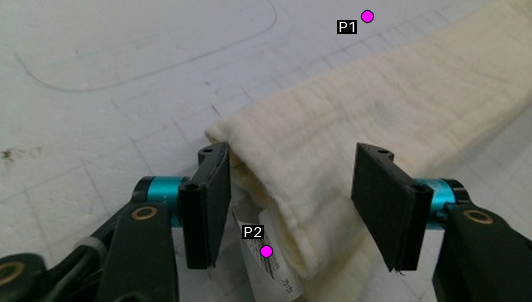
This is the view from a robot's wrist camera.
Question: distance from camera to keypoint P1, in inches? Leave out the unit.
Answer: 8.0

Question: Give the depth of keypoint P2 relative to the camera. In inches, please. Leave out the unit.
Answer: 3.2

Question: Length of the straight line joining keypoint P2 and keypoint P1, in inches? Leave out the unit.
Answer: 7.6

